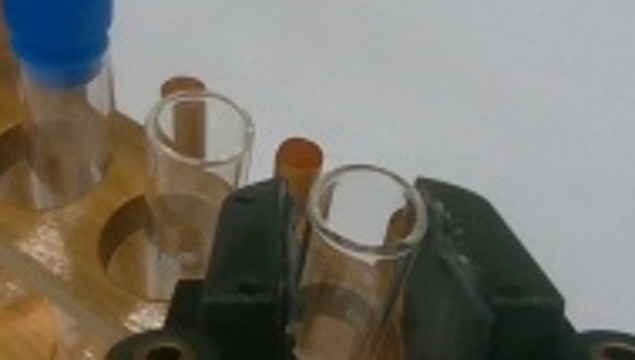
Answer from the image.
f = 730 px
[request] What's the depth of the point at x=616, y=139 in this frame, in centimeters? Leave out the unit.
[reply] 27.1
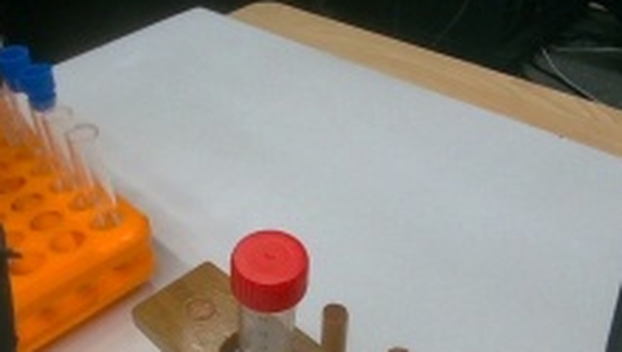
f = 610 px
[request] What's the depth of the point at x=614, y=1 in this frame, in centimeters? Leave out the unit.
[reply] 194.3
